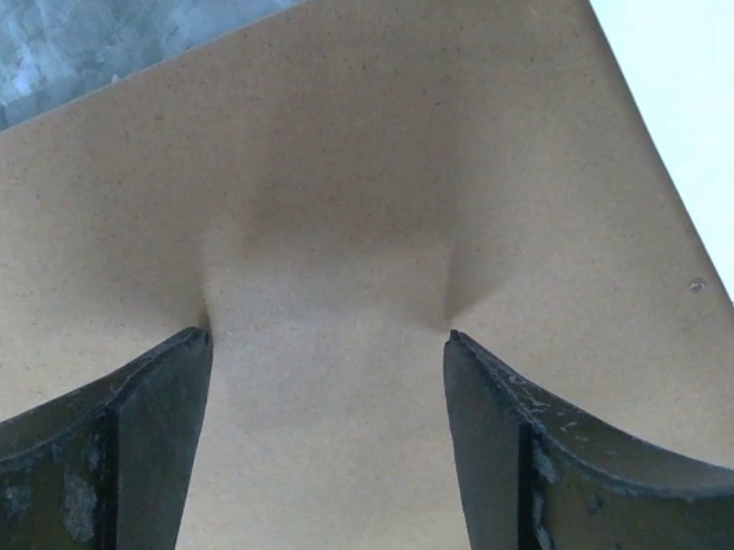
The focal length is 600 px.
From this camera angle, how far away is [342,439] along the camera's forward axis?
18.0cm

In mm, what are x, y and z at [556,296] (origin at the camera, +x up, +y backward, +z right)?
(-6, -162, 51)

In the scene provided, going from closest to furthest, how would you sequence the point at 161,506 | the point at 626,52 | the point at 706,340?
the point at 161,506, the point at 626,52, the point at 706,340

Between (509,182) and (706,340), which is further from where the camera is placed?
(706,340)

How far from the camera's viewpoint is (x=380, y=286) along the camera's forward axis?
155mm

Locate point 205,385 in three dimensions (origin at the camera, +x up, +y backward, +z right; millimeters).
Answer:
(-26, -143, -39)

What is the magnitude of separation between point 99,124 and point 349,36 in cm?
5.7

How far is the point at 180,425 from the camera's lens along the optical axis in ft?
0.397

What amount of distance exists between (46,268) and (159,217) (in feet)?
0.103

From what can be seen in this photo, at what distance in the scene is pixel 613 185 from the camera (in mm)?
148

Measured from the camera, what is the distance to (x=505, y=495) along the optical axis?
0.092 m

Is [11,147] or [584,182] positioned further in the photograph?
[584,182]

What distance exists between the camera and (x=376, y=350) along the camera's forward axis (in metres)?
0.164

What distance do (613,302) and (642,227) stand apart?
0.074 ft

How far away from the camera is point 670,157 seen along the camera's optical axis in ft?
0.479

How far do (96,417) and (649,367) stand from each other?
0.502ft

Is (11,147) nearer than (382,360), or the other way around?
(11,147)

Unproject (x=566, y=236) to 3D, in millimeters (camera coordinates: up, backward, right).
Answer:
(10, -154, 51)

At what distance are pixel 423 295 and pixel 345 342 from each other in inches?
0.97

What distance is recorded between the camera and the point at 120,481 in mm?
90

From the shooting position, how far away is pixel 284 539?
7.83 inches

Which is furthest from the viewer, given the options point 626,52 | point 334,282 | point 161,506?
point 334,282
